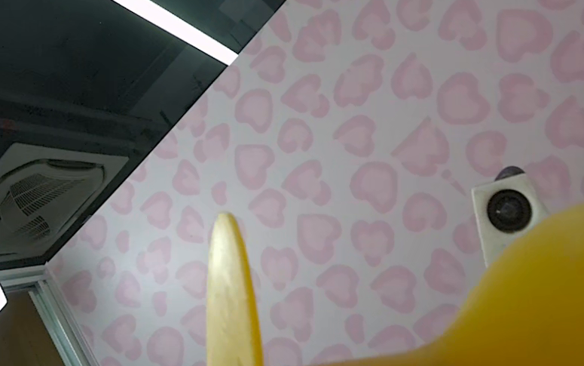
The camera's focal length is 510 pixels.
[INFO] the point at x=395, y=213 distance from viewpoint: 0.765 m
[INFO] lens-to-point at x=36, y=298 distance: 0.922 m
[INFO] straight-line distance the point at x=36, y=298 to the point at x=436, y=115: 0.754 m
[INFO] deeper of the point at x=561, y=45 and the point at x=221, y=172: the point at x=221, y=172
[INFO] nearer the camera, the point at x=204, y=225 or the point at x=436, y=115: the point at x=436, y=115
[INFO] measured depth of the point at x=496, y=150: 0.722 m
